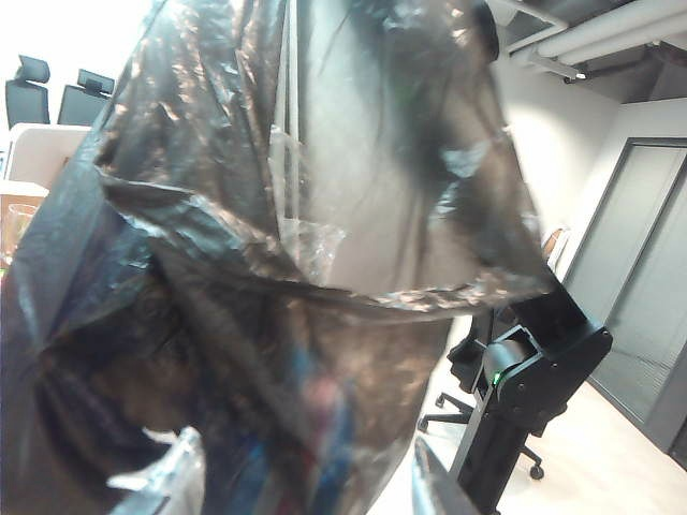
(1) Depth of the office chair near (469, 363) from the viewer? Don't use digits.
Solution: two hundred sixty-seven centimetres
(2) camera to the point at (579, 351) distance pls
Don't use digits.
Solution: forty-two centimetres
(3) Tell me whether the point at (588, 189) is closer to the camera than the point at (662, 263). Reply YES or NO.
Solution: NO
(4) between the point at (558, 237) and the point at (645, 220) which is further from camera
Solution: the point at (558, 237)
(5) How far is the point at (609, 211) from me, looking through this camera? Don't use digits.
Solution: five hundred six centimetres
